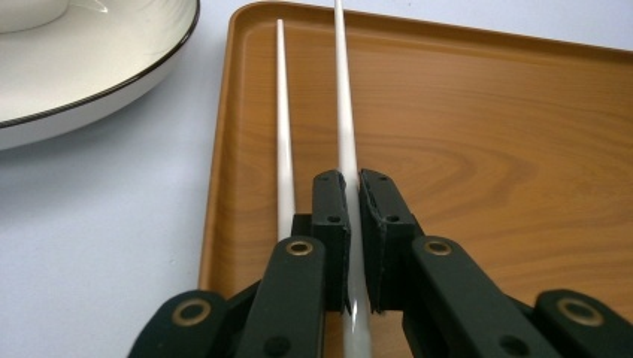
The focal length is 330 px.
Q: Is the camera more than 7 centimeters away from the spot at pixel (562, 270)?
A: yes
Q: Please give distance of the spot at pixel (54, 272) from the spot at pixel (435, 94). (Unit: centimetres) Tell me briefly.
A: Just about 19.5 centimeters.
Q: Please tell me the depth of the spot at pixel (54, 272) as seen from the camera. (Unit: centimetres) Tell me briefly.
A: Around 9.9 centimeters.
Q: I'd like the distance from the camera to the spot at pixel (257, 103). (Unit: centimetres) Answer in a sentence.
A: Its depth is about 15.8 centimeters.
